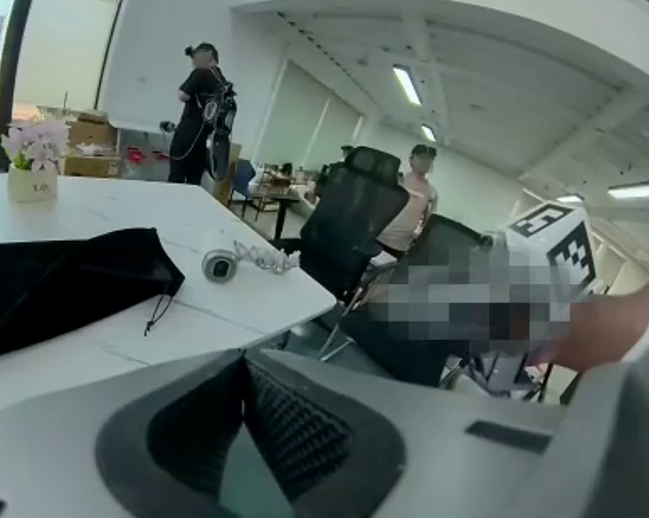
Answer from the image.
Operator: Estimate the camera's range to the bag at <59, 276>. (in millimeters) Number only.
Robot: 209
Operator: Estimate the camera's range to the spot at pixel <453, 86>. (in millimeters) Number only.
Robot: 3012
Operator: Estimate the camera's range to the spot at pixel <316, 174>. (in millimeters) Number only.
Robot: 5414
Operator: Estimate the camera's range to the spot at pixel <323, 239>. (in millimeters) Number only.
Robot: 1582
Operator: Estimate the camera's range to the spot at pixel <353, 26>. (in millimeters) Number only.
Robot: 2347
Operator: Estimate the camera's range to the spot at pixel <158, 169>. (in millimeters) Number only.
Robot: 1962
